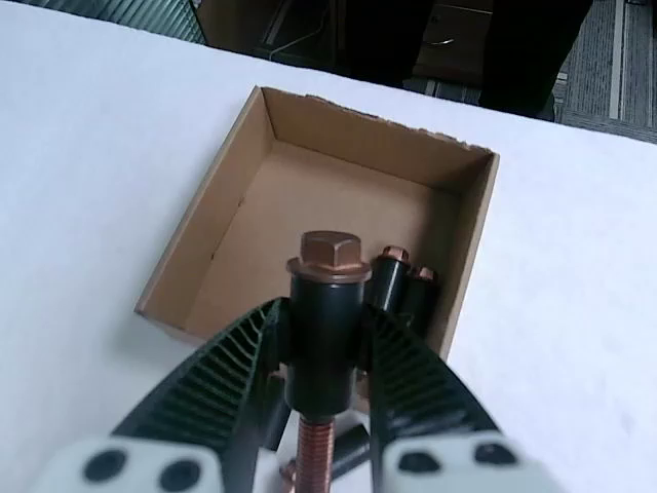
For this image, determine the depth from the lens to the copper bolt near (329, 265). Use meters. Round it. I'd say 0.12 m.
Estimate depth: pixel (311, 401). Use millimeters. Somewhere near 131 mm.
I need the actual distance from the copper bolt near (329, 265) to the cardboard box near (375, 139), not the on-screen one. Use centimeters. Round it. About 18 cm apart.
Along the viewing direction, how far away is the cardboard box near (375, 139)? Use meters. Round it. Approximately 0.29 m.
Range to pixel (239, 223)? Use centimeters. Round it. Close to 30 cm.
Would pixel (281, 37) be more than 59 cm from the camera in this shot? Yep
